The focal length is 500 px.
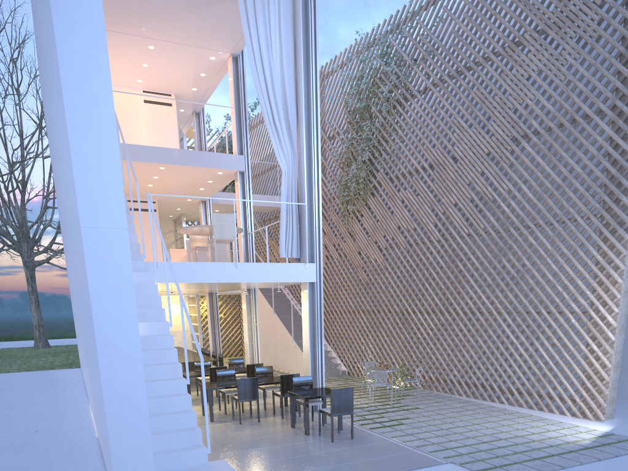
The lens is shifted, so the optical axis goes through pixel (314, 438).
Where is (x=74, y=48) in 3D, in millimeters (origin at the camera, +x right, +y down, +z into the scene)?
(-949, -1544, 2000)

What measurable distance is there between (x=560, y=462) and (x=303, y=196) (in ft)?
10.1

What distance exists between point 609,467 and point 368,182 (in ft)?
15.6

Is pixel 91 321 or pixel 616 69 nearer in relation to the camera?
pixel 91 321

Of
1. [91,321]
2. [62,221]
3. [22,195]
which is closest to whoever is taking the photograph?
[91,321]

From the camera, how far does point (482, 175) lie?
502 centimetres

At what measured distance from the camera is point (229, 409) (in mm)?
5178

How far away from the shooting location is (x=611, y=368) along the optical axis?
14.0 feet

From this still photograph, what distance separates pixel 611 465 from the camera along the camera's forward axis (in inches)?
127

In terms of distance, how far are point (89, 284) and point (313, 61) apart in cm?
333

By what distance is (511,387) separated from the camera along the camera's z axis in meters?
5.04

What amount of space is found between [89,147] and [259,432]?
2.50 m

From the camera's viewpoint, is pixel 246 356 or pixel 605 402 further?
pixel 246 356

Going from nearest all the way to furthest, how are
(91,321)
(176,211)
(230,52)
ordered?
1. (91,321)
2. (230,52)
3. (176,211)

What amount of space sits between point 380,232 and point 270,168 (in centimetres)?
333

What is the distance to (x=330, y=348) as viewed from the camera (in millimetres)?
7641

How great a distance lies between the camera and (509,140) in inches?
183

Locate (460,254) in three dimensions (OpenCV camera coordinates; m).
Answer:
(1.55, -1.94, 5.31)

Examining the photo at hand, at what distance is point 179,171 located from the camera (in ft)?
19.3

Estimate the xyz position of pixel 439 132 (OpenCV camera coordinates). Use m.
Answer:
(1.32, -3.21, 5.31)

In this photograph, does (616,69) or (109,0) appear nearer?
(616,69)

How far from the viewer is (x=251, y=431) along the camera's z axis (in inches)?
169

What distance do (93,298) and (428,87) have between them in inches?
196
